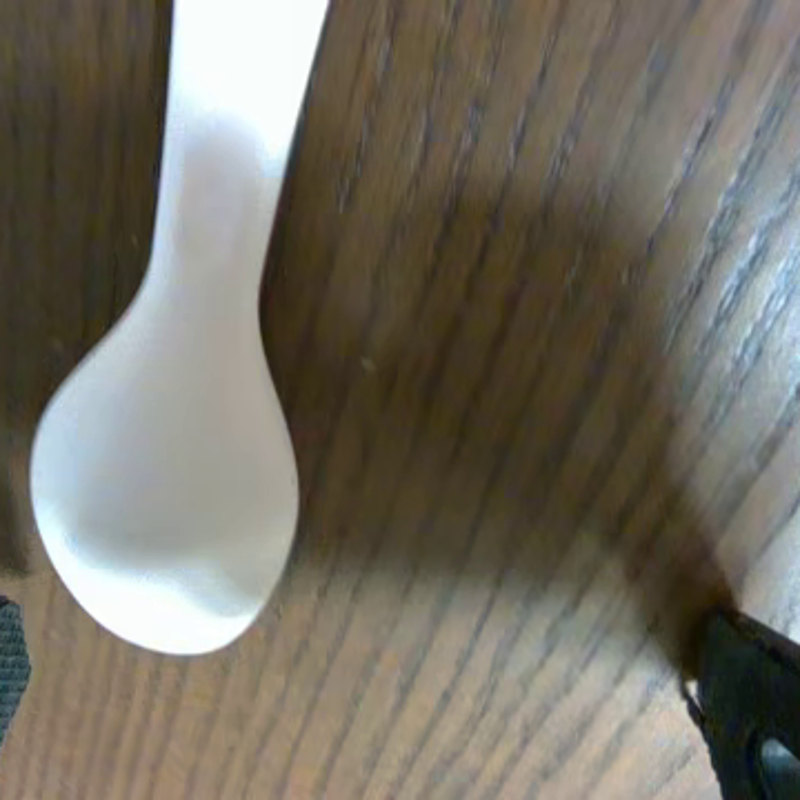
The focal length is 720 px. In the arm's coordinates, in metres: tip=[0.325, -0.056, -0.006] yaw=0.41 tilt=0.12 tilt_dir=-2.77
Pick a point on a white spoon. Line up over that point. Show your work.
White spoon: pixel (163, 452)
Where the gripper would land: (361, 621)
Error right in the image ≈ -0.023 m
Error up in the image ≈ 0.029 m
Image right, in the arm's axes = (cos(yaw), sin(yaw)) = (cos(0.41), sin(0.41)) = (0.917, 0.399)
Image up, in the arm's axes = (-sin(yaw), cos(yaw)) = (-0.399, 0.917)
Move = error right · image right + error up · image up = -0.023 · (0.917, 0.399) + 0.029 · (-0.399, 0.917) = (-0.033, 0.017) m
Goal = tip + move = (0.325, -0.056) + (-0.033, 0.017) = (0.292, -0.039) m
Distance to move = √((-0.033)² + 0.017²) = 0.037 m
Lined up already (within 0.02 m)? 0.037 ≥ 0.02, so no
